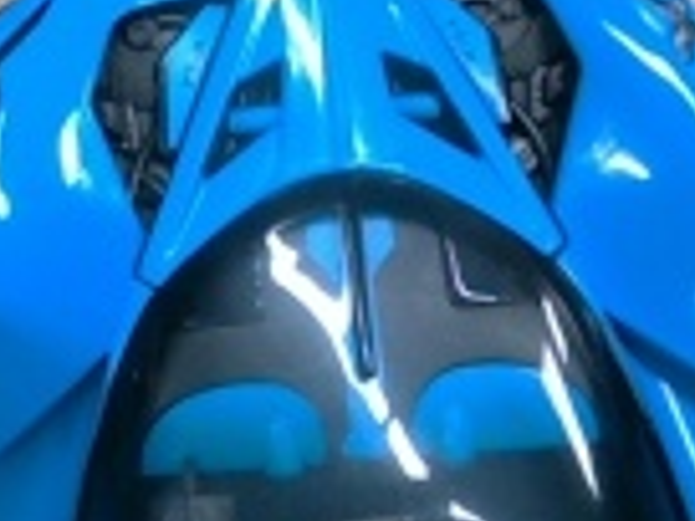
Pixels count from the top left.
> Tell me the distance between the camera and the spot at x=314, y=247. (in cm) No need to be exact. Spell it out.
Seven centimetres.
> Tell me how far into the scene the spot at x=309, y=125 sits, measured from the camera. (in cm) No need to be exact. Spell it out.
Seven centimetres.
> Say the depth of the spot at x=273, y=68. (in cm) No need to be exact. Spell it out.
Seven centimetres.
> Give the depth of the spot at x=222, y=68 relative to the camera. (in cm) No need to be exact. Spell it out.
Seven centimetres.
